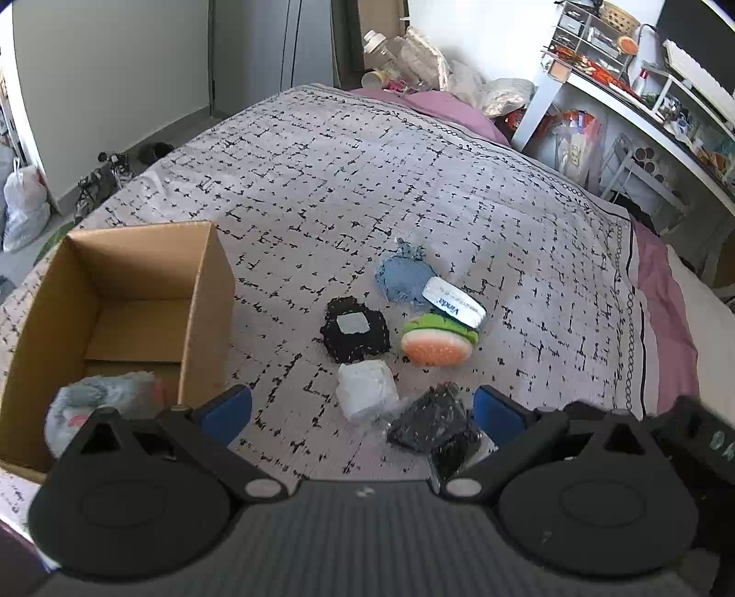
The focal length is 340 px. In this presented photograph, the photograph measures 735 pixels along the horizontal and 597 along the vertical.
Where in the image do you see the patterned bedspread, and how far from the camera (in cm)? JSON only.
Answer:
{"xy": [368, 184], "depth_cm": 44.8}

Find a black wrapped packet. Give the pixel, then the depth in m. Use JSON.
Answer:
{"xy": [437, 423], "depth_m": 0.226}

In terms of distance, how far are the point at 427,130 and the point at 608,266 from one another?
1.309 feet

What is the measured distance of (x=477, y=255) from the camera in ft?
1.248

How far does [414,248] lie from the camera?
1.151 ft

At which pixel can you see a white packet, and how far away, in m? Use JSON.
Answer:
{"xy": [368, 391], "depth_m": 0.240}

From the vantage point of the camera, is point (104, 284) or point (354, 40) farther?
point (354, 40)

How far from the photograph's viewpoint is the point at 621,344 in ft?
1.147

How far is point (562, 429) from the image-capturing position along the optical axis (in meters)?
0.077

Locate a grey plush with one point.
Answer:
(97, 404)

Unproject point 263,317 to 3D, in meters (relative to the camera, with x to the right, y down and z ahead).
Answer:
(-0.092, 0.010, 0.305)

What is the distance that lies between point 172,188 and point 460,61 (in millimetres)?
1002

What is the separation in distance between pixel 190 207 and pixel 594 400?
52.2cm

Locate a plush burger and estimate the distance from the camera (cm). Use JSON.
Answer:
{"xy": [437, 342], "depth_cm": 26.1}

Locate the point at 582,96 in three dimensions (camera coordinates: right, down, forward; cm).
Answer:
(66.9, -64.3, 73.9)

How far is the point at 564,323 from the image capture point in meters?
0.347

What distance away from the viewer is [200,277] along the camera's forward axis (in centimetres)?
20.6

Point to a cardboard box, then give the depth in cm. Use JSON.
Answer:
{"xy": [115, 312], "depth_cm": 27.4}

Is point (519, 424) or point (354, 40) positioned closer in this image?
point (519, 424)

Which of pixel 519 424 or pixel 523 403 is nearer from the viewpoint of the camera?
pixel 519 424

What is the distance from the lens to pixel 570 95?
777mm

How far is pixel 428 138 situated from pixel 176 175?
0.426 meters

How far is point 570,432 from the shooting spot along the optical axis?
0.253 feet
